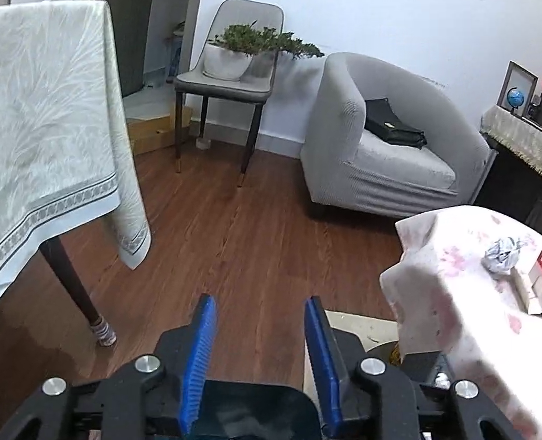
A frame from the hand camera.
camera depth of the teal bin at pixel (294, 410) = 434 mm.
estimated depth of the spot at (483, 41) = 1305 mm.
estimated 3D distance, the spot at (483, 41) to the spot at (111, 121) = 1898 mm.
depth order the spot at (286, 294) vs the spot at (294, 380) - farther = The spot at (286, 294).
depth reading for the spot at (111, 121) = 384 mm.
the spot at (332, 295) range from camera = 990 mm.
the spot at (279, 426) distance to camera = 487 mm.
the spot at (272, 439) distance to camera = 526 mm.
